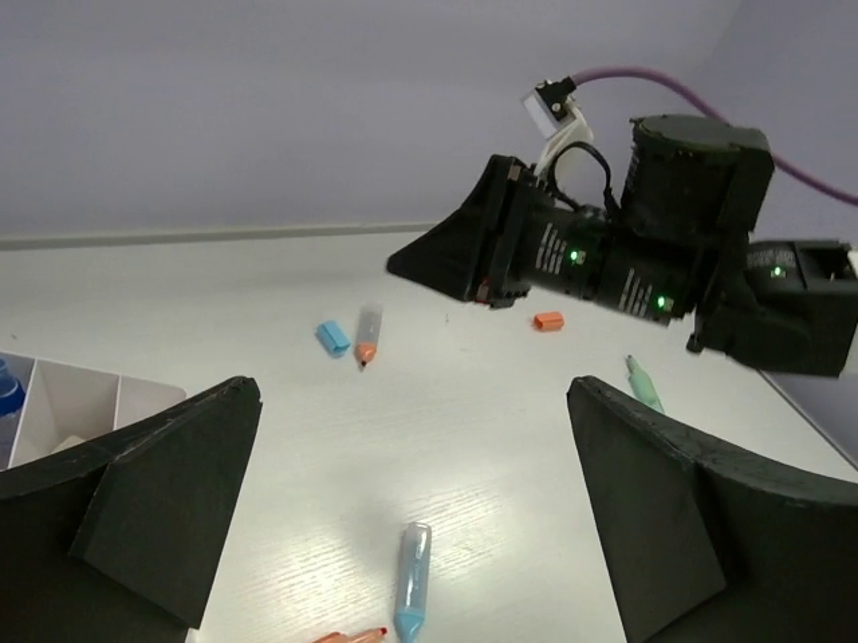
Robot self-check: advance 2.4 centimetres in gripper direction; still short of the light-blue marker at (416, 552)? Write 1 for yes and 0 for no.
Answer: 1
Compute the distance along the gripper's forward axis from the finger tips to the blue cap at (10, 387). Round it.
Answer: 11 centimetres
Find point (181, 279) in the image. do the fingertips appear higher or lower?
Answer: lower
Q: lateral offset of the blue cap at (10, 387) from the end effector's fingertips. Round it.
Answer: left: 28 centimetres
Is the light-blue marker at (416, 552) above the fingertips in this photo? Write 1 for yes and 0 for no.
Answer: 0
